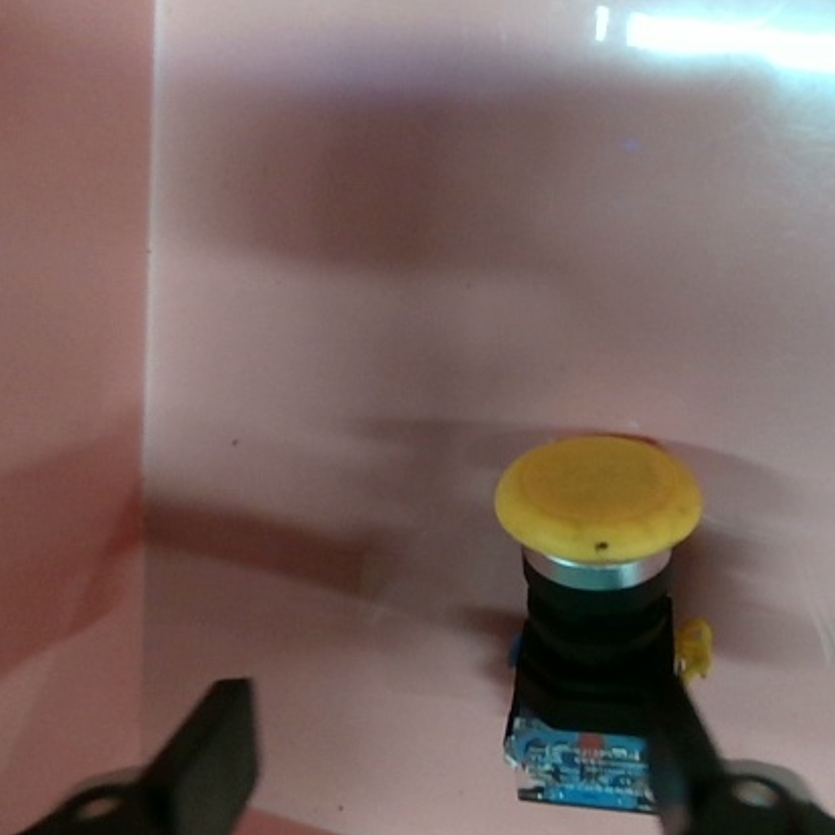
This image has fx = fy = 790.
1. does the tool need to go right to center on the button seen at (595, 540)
Yep
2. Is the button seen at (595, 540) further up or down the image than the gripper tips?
Up
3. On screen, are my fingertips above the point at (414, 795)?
Yep
